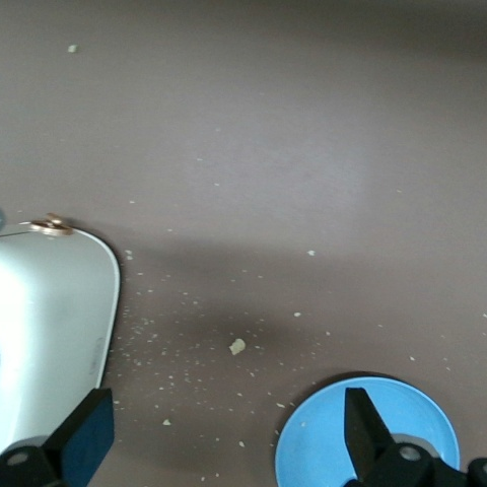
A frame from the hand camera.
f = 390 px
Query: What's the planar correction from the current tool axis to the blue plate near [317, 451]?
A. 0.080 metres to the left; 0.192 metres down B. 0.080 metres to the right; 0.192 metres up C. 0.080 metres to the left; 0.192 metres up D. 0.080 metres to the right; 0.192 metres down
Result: D. 0.080 metres to the right; 0.192 metres down
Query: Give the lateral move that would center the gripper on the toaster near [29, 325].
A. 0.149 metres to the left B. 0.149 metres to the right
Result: A. 0.149 metres to the left
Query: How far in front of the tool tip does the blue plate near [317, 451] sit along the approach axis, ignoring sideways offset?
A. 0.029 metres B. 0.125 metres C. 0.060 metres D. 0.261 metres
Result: D. 0.261 metres
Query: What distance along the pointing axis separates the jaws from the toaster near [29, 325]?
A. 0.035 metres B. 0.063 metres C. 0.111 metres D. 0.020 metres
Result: C. 0.111 metres
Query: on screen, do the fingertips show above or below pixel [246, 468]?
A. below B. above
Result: B. above
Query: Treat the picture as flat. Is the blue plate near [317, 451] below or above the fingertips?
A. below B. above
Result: A. below
